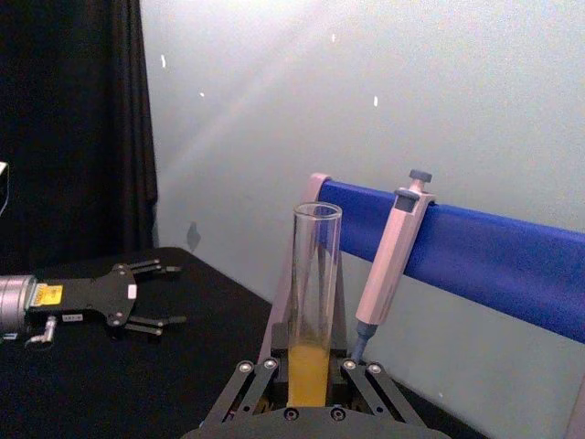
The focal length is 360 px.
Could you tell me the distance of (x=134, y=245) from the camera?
3.273 feet

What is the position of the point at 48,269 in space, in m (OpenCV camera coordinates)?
(-0.510, 0.105, 0.754)

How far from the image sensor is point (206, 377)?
0.462 metres

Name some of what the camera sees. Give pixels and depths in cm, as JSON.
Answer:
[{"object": "test tube", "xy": [315, 275], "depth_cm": 12.4}]

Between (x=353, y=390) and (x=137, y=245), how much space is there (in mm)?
987

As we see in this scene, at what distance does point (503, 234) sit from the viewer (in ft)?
0.865

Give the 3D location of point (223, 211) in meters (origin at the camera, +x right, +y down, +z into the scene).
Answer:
(-0.140, -0.017, 0.756)

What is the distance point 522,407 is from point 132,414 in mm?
420

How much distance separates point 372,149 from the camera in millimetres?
471

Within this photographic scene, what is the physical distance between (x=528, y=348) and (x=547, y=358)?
17mm

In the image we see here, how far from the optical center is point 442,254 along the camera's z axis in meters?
0.292

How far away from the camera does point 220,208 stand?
30.04 inches

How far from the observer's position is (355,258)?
512 mm

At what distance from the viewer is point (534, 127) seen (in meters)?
0.337

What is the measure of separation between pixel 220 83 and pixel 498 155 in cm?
52.7

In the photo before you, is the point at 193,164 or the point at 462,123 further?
the point at 193,164

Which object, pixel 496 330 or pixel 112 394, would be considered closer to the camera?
pixel 496 330

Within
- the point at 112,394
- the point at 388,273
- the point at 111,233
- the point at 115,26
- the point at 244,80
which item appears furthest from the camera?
the point at 111,233
